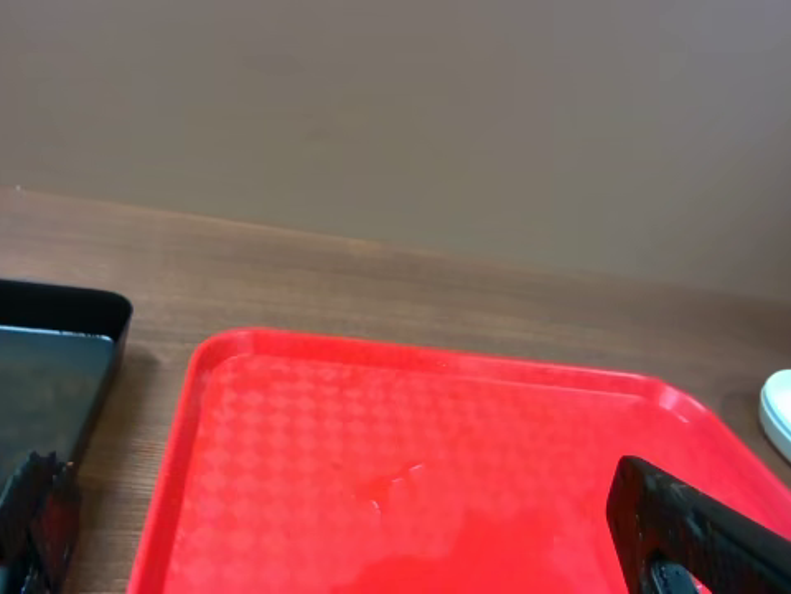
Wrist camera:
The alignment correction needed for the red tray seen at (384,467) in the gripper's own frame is 2.6 cm right and 16.3 cm down.
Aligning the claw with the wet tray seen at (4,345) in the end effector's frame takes 22.2 cm left and 10.9 cm down.
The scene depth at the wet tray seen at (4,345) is 34.9 cm.
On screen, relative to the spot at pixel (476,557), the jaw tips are higher.
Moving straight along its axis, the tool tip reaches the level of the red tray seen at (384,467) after 17.7 cm.
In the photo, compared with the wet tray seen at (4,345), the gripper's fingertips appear lower.
